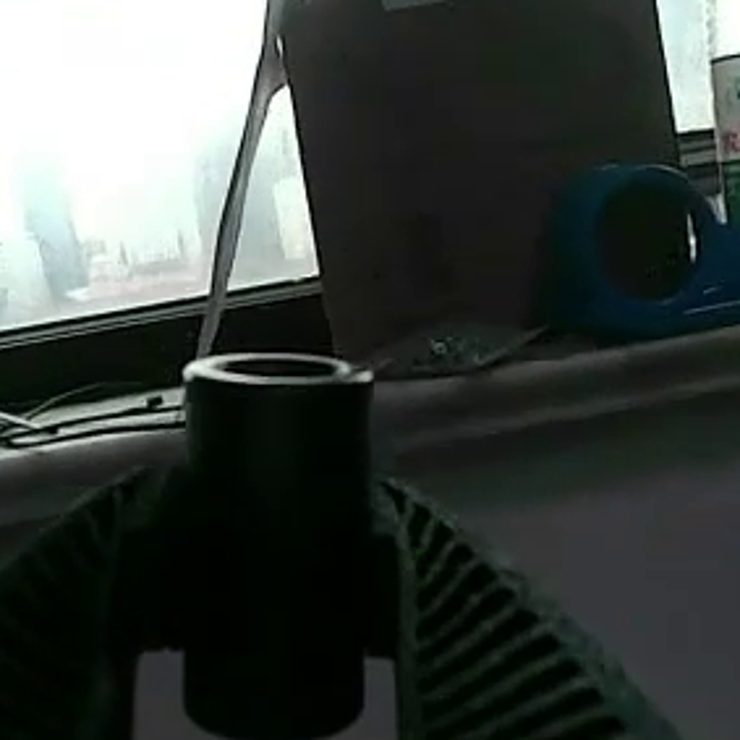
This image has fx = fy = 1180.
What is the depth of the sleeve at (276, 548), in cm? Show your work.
Physical size: about 2.3 cm
Opposite edges: (166, 543), (375, 553)
Apparent size = sqrt((375 - 166)^2 + (553 - 543)^2) = 209 px
Distance from the camera = focal length * physical size / apparent size = 1180 * 2.3 / 209 = 13.0 cm
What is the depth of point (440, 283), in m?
0.575
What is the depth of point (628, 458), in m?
0.571
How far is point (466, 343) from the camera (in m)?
0.559
